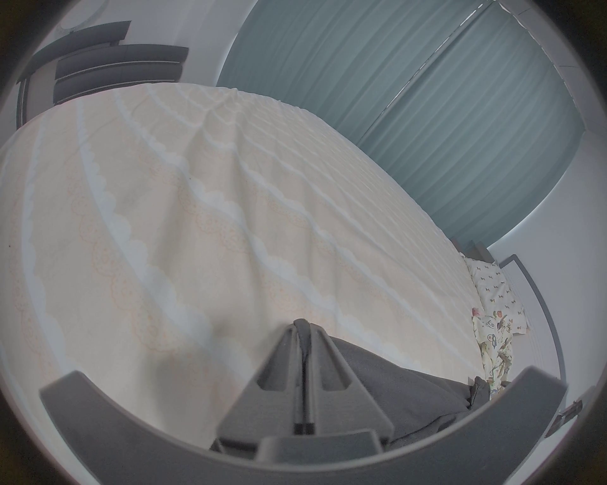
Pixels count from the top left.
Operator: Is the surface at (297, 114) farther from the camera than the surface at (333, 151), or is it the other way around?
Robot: The surface at (297, 114).
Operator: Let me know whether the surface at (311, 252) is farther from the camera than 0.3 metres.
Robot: No.
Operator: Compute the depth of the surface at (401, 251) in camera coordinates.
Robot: Approx. 0.280 metres.
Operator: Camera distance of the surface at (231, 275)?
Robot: Approx. 0.098 metres.
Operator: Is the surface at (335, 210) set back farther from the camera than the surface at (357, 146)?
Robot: No.
